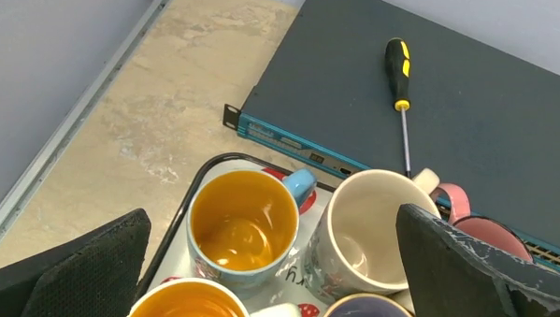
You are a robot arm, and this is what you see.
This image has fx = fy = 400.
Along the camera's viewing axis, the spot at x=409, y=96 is 49.4 cm out.
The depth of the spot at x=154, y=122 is 46.9 cm.
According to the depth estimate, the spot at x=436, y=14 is 58.4 cm from the camera.
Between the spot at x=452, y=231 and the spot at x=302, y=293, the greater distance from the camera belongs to the spot at x=302, y=293.
